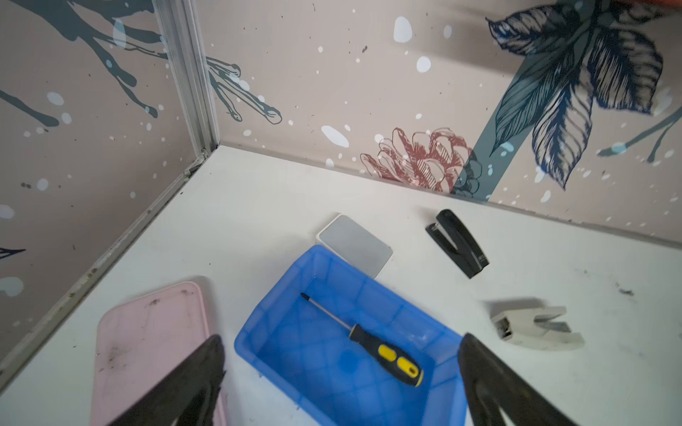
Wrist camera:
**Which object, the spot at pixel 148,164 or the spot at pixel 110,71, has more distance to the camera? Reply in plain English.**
Farther: the spot at pixel 148,164

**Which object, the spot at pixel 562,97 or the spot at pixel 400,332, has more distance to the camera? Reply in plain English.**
Farther: the spot at pixel 562,97

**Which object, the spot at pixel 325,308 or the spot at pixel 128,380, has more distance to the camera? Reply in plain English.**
Farther: the spot at pixel 325,308

